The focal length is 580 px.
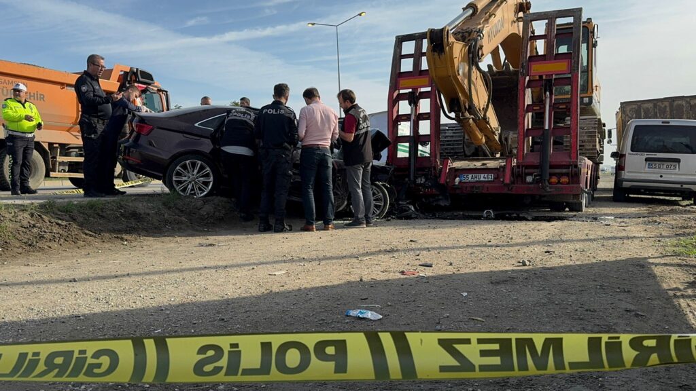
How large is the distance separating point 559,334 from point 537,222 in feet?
21.7

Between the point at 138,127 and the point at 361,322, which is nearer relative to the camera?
the point at 361,322

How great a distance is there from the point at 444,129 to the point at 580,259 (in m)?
6.93

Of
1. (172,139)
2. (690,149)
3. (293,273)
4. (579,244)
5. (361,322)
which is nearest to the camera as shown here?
(361,322)

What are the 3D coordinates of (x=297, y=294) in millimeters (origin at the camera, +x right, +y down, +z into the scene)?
(-366, 720, 4188)

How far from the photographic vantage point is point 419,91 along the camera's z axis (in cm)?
991

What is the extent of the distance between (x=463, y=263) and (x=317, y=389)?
2.95 m

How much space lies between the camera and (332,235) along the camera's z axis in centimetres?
746

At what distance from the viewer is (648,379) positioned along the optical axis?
2664mm

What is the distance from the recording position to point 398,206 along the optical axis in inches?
383

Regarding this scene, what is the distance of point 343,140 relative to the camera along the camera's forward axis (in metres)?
8.17

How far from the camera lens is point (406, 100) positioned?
10.0m

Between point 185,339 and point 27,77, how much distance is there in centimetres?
1309

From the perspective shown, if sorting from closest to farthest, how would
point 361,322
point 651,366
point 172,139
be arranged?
point 651,366
point 361,322
point 172,139

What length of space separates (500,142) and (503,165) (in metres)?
1.50

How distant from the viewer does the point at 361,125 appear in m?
8.19

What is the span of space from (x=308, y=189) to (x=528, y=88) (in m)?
4.15

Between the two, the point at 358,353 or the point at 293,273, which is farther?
the point at 293,273

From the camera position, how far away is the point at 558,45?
9953mm

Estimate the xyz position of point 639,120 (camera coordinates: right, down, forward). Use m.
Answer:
(6.71, -1.73, 13.30)

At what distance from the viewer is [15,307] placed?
3.94 meters

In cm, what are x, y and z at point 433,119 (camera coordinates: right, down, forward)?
(146, -130, 984)

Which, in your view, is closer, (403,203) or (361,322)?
(361,322)
